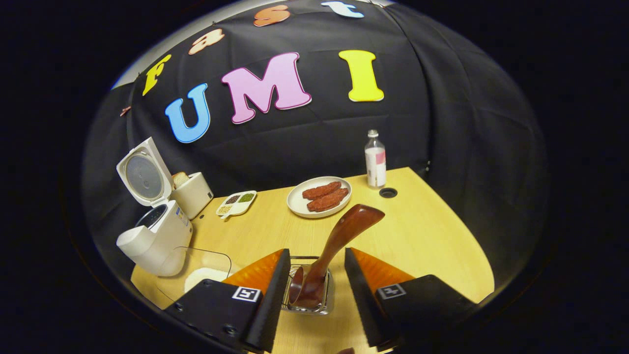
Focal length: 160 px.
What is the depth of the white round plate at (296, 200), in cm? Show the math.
Physical size ~ 20.1 cm
Opposite edges: (287, 206), (351, 188)
Apparent size = sqrt((351 - 287)**2 + (206 - 188)**2) = 66 px
Distance = focal length * physical size / apparent size = 160 * 20.1 / 66 = 48.7 cm
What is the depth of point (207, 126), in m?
0.575
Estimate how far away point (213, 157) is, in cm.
65.7
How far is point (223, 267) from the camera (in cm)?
27.3
